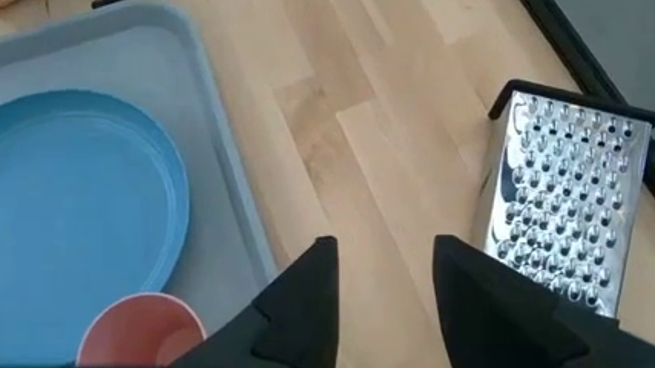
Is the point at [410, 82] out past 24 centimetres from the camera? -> Yes.
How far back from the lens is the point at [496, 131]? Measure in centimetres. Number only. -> 46.3
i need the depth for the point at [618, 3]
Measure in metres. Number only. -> 1.570
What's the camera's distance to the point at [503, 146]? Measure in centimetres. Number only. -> 41.4
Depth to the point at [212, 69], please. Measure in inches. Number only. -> 20.4
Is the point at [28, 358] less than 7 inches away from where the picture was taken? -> No.
